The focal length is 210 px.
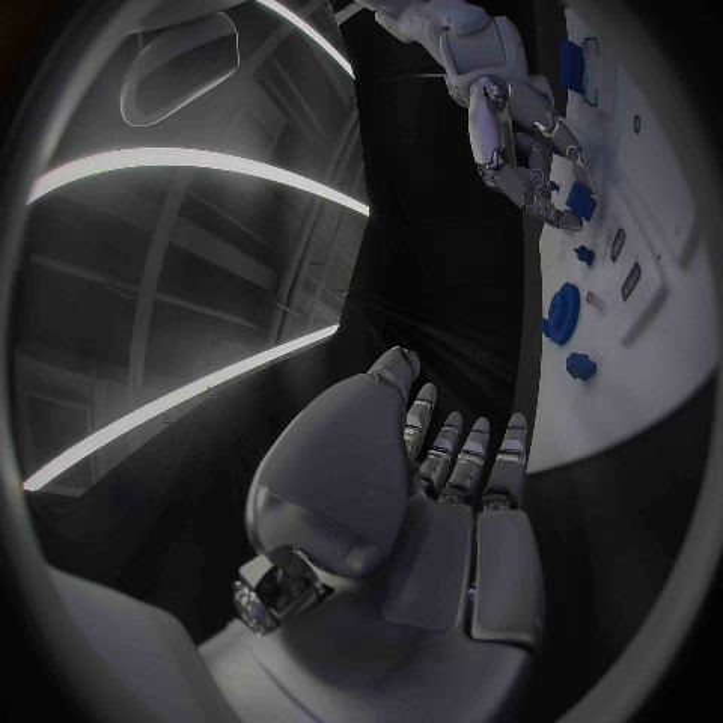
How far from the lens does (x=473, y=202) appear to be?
104.2 centimetres

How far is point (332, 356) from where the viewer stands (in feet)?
4.952

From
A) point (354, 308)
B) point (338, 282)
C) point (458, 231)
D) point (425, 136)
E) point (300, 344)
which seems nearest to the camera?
point (425, 136)

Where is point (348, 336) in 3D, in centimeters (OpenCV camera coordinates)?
(-11.8, -15.4, 151.1)

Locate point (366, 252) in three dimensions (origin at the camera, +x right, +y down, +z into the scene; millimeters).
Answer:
(18, -733, 1610)

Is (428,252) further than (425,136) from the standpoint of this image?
Yes

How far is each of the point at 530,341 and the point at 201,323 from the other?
2.727 metres

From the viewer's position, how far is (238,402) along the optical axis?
85.3 centimetres

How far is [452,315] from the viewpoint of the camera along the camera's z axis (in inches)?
46.55

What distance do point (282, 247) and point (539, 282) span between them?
117.53 inches

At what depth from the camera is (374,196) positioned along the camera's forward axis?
144.8 centimetres

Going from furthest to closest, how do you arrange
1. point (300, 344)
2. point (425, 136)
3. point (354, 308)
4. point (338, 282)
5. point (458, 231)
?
point (338, 282), point (300, 344), point (354, 308), point (458, 231), point (425, 136)

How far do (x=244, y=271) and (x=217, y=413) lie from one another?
1.880 meters

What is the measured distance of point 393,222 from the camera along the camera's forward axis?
4.946 ft

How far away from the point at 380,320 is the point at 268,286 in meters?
1.915

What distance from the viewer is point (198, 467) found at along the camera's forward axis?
589 millimetres

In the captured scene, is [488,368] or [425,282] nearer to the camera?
[488,368]

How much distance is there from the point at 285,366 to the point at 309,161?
7.557ft

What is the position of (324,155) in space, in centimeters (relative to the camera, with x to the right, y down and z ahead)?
(-54.2, -224.6, 222.5)

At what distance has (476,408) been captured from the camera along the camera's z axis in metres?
0.904

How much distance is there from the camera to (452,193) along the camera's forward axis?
42.82 inches

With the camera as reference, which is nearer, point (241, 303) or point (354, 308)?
point (354, 308)

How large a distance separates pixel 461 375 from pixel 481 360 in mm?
143
